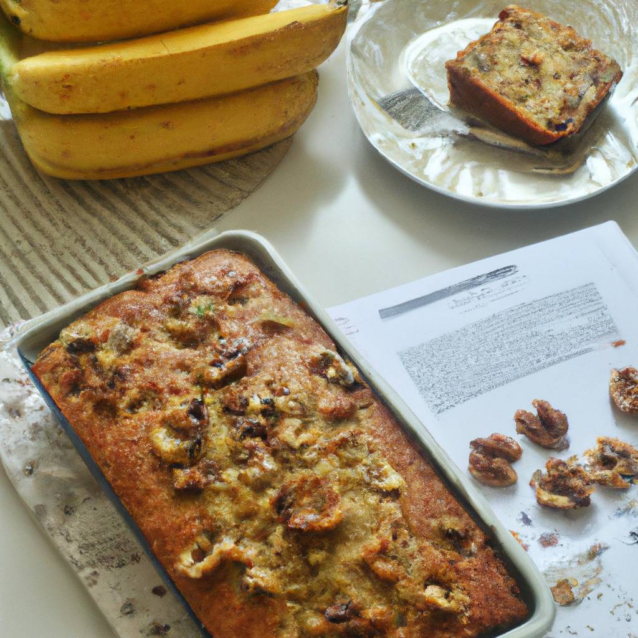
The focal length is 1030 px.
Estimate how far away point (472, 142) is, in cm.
58.1
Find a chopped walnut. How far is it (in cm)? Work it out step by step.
Position in the image: (210, 556)
Edges: (176, 565), (245, 549)
Span in pixels = √((245 − 176)² + (565 − 549)²) = 71 px
True span ≈ 2.7 cm
Distance from the camera = focal length × true span / span in pixels = 1030 × 2.7 / 71 = 39.2 cm
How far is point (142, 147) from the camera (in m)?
0.551
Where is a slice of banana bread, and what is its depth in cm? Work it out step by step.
Position in the image: (531, 77)
Edges: (447, 68), (616, 83)
Span in pixels = √((616 − 447)² + (83 − 68)²) = 170 px
True span ≈ 9.5 cm
Distance from the camera = focal length × true span / span in pixels = 1030 × 9.5 / 170 = 57.6 cm
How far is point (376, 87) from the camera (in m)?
0.604
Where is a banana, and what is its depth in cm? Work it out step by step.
Position in the image: (164, 132)
Edges: (26, 150), (309, 111)
Span in pixels = √((309 − 26)² + (150 − 111)²) = 286 px
True span ≈ 15.3 cm
Distance from the camera = focal length × true span / span in pixels = 1030 × 15.3 / 286 = 55.1 cm
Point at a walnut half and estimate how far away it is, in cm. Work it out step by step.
Position in the image: (562, 485)
Edges: (531, 478), (592, 492)
Span in pixels = √((592 − 531)² + (492 − 478)²) = 63 px
True span ≈ 2.8 cm
Distance from the camera = focal length × true span / span in pixels = 1030 × 2.8 / 63 = 45.8 cm
